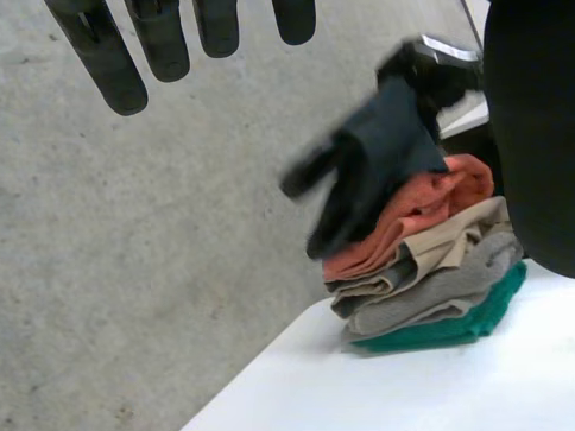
camera-to-point at column 241, row 42 distance: 100.0 cm
the point at column 267, row 125 z distance from camera: 99.9 cm
sensor-to-point at column 329, row 2 distance: 132.8 cm
Distance (the point at column 545, row 382, the point at column 566, row 379): 1.8 cm
the point at column 566, row 379 depth estimate: 41.8 cm
camera range to the point at column 187, row 303: 74.6 cm
camera depth of the point at column 332, row 107: 120.7 cm
depth at the point at column 545, row 382: 42.5 cm
